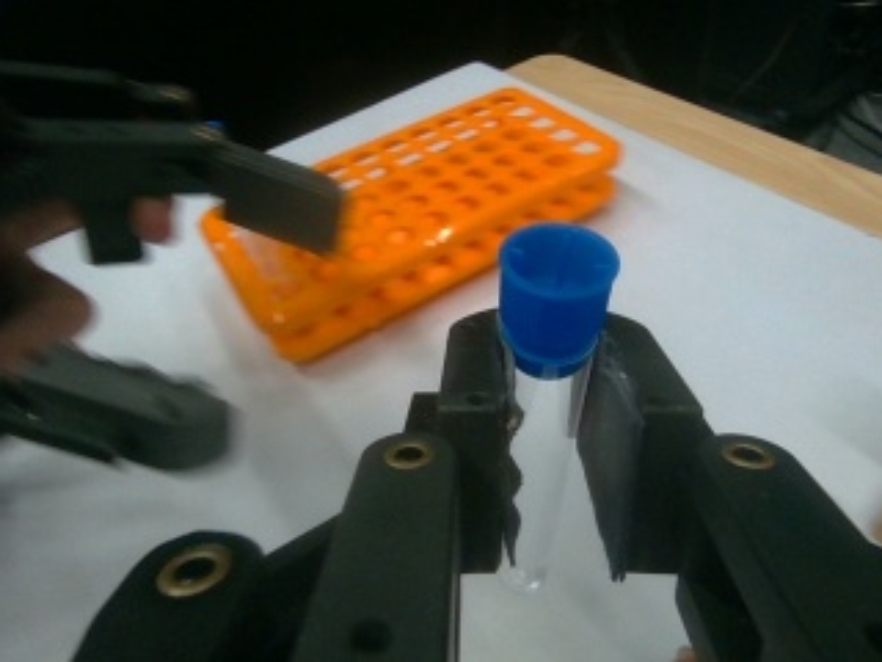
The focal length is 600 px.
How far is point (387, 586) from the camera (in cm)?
5.0
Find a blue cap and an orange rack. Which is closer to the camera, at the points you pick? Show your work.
Blue cap: pixel (560, 260), depth ≈ 7.4 cm
Orange rack: pixel (491, 169), depth ≈ 36.7 cm
Comparison: 7.4 < 36.7
Closer: blue cap
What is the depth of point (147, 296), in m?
0.39
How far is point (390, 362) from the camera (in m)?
0.33
